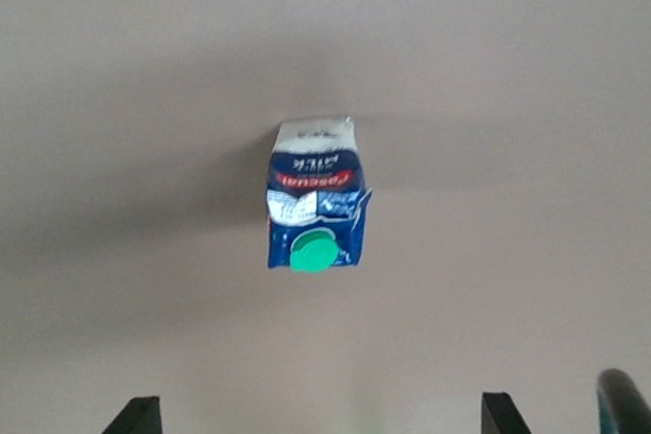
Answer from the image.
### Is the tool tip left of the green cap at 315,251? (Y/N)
N

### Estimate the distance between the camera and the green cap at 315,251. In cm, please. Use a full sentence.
Measured from the camera, the green cap at 315,251 is 37.5 centimeters away.

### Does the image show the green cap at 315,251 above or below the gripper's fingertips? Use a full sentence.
The green cap at 315,251 appears above the gripper's fingertips in the image.

